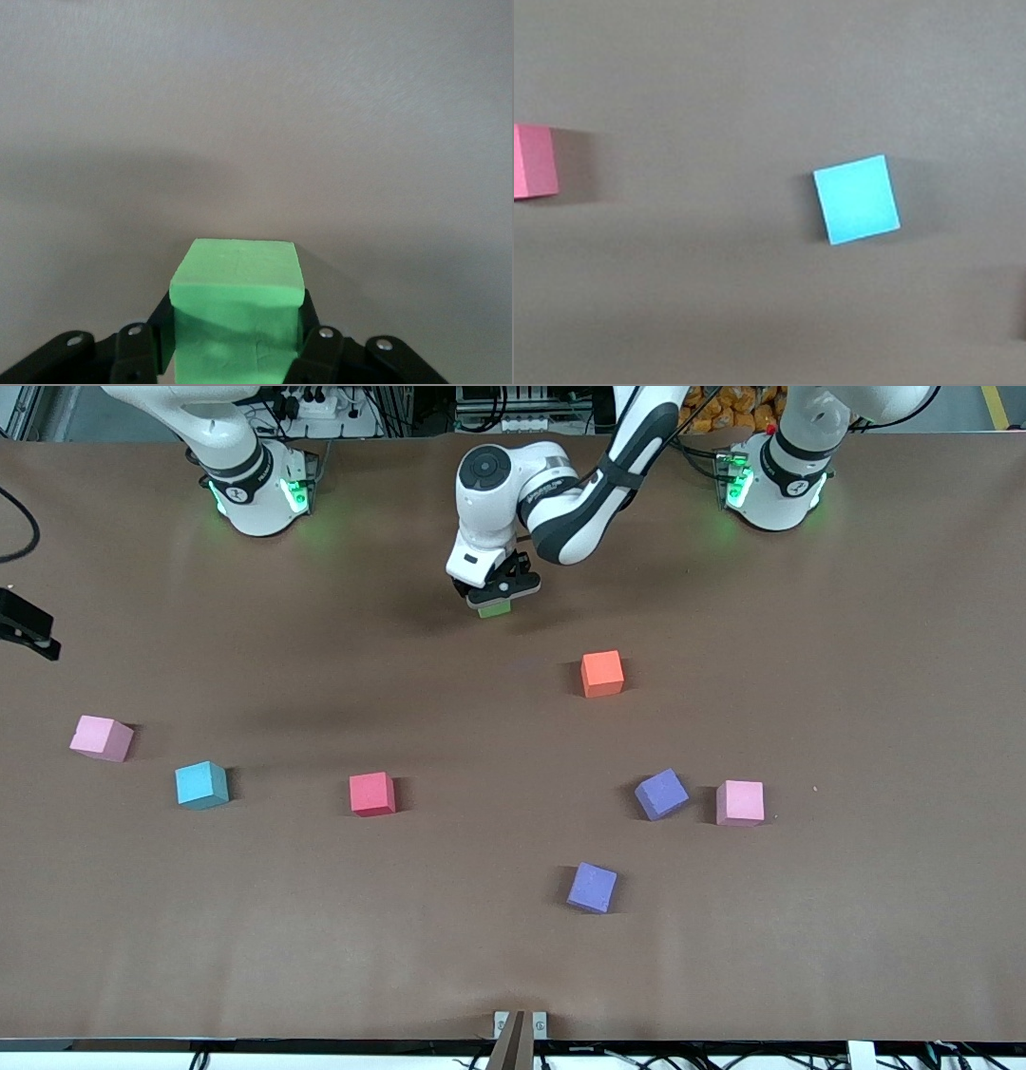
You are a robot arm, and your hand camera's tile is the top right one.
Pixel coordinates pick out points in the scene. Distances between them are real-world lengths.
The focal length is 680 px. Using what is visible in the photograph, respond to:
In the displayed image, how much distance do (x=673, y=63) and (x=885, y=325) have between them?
29.6 cm

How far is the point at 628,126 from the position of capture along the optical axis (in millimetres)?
617

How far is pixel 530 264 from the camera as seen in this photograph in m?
0.64

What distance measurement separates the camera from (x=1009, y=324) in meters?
0.58

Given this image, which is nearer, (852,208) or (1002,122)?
(852,208)

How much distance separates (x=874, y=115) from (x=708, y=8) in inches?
6.72

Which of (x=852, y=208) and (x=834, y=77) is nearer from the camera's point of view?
(x=852, y=208)

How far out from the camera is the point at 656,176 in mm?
616

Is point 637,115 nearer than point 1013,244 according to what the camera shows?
No

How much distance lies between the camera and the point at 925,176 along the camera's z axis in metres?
0.58

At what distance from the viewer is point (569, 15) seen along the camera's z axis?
0.62m

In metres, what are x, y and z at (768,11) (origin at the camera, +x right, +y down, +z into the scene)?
(0.000, -0.155, 0.595)

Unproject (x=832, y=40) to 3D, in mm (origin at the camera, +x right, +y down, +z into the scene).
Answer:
(56, -130, 589)

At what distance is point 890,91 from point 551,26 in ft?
0.98

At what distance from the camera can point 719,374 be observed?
620mm

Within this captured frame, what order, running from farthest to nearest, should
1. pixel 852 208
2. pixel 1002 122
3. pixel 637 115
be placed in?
pixel 637 115
pixel 1002 122
pixel 852 208

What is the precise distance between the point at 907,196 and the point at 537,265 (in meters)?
0.34

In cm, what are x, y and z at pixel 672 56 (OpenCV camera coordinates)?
(-8.2, -11.7, 60.8)

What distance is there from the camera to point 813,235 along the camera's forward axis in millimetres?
601

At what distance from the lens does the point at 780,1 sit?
1.944 feet

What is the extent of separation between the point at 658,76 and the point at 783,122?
0.12 meters

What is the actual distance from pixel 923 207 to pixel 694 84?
227 mm

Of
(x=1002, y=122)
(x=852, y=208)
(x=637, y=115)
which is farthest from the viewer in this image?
(x=637, y=115)
